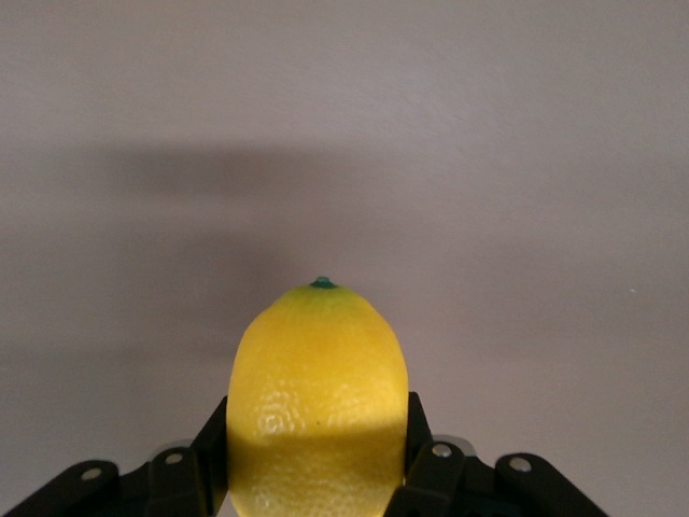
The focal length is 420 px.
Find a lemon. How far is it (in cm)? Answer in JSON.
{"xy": [319, 392], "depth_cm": 11.3}
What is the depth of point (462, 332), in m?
0.29
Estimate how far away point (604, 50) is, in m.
0.24
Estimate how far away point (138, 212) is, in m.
0.26
